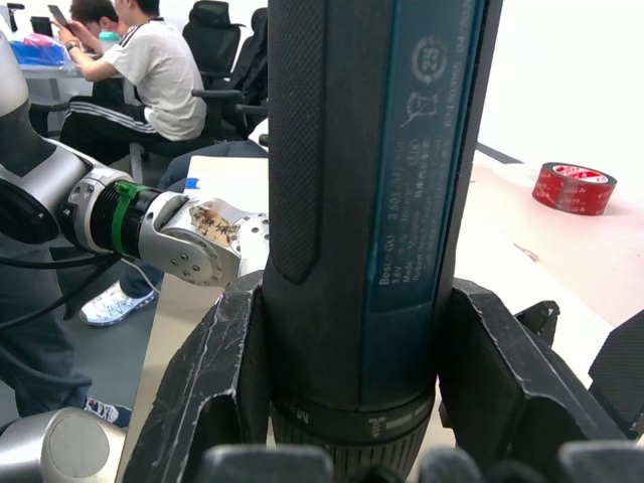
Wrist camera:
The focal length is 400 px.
How far away does the spot at 411,414 sit from the point where this was shot in cm? Digits only.
7.7

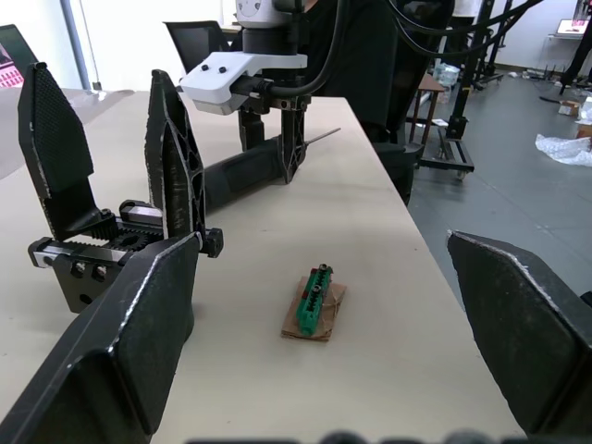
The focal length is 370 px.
How far away does the spot at 185,208 sit from the point where this was shot in cm? Digits only.
15.3

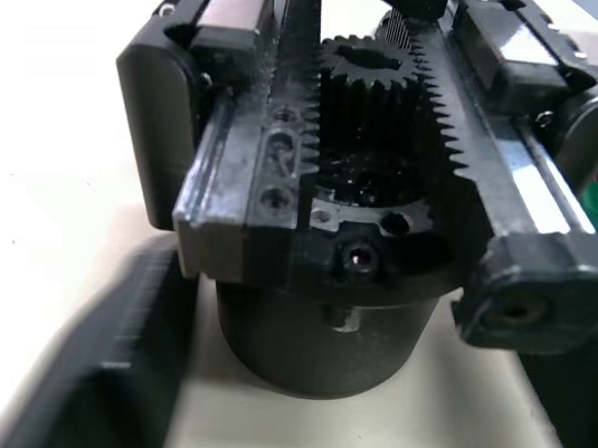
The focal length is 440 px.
How far away does the spot at 456,379 sit from the point where this was shot in cm? Digits only.
9.7

